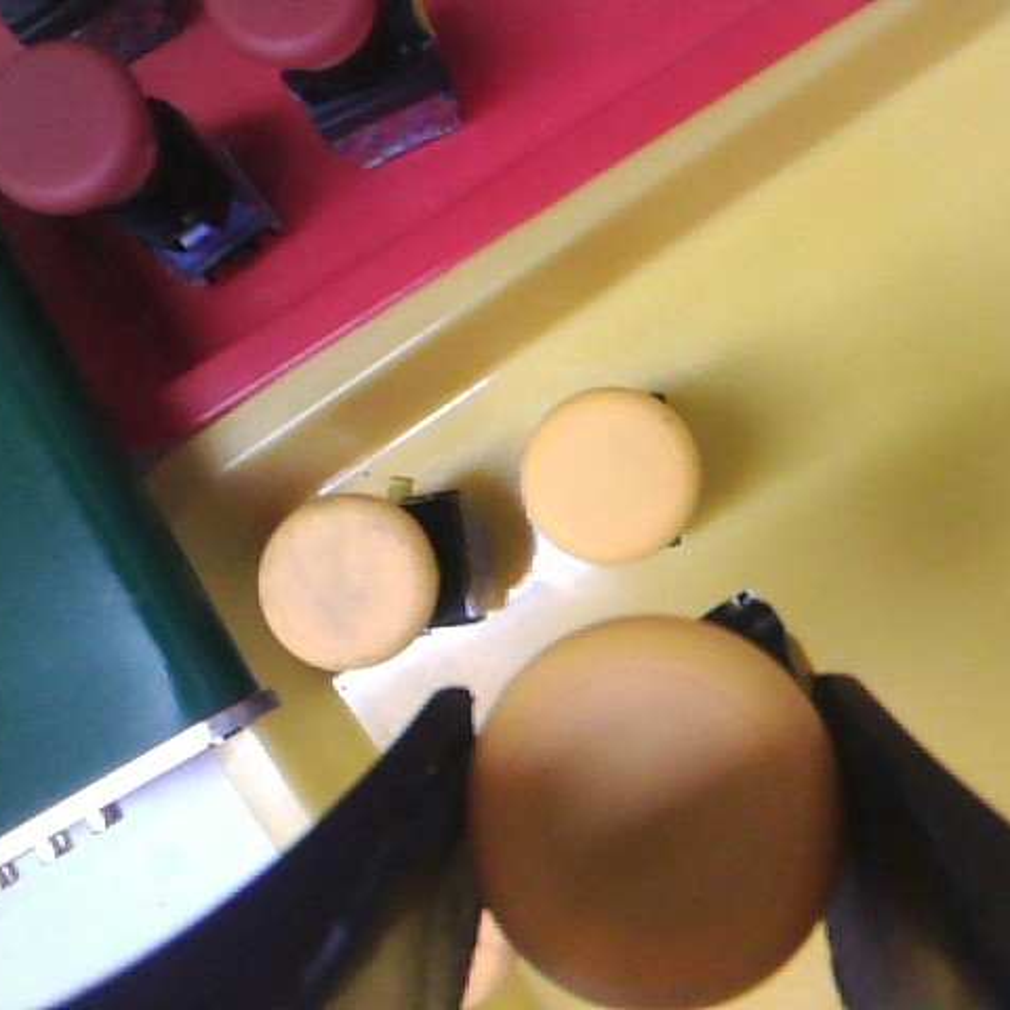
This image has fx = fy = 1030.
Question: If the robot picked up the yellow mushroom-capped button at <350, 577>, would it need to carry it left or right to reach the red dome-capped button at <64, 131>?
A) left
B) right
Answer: A

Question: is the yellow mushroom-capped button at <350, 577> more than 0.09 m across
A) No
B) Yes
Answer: A

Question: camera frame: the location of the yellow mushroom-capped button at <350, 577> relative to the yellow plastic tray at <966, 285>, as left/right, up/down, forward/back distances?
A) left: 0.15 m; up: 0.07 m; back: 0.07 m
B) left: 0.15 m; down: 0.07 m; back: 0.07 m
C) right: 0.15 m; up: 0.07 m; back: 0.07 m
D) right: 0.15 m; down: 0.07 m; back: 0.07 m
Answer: B

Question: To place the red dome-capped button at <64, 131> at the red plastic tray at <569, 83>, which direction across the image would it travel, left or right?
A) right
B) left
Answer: A

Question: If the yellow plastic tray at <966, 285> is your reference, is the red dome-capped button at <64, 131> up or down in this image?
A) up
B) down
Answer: A

